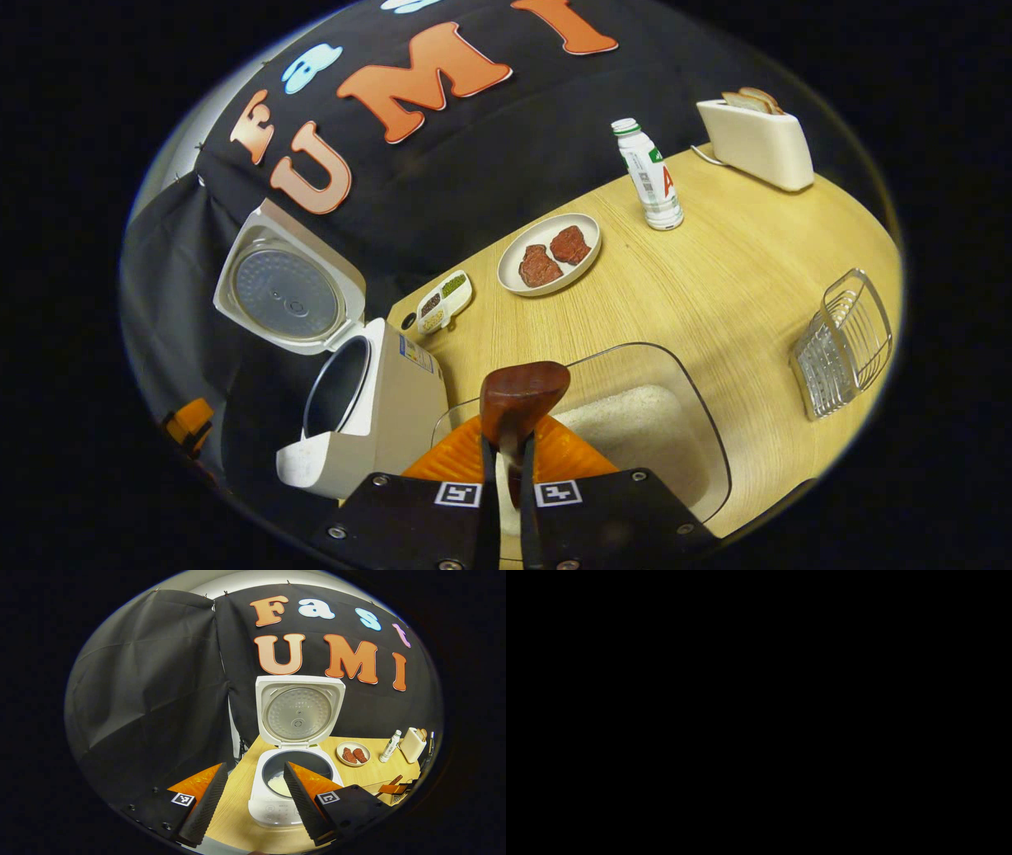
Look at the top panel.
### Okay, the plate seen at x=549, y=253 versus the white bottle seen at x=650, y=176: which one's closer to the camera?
the white bottle

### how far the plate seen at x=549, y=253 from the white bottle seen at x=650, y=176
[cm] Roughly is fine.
25 centimetres

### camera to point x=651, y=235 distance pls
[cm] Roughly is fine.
37 centimetres

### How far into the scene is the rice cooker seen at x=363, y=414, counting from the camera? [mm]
198 millimetres

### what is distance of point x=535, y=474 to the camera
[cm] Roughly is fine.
7 centimetres

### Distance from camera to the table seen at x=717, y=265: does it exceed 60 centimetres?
no

